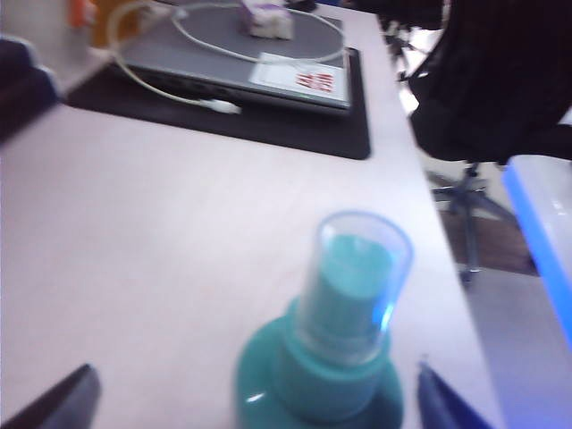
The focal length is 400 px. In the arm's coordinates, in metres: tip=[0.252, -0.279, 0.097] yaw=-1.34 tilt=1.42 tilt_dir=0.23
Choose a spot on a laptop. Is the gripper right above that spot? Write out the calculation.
Laptop: at (231, 71)
Going straight down, the gripper lands: below the image
Gap right in the image ≈ -0.052 m
Gap up in the image ≈ 0.332 m
Image right, in the arm's axes = (cos(yaw), sin(yaw)) = (cos(-1.34), sin(-1.34)) = (0.229, -0.973)
Image up, in the arm's axes = (-sin(yaw), cos(yaw)) = (0.973, 0.229)
Move = gap right × image right + gap up × image up = -0.052 × (0.229, -0.973) + 0.332 × (0.973, 0.229) = (0.311, 0.127) m
Goal = tip + move = (0.252, -0.279) + (0.311, 0.127) = (0.563, -0.152) m
Length of the move = √(0.311² + 0.127²) = 0.336 m
Lined up (within 0.02 m)? 0.336 ≥ 0.02, so no
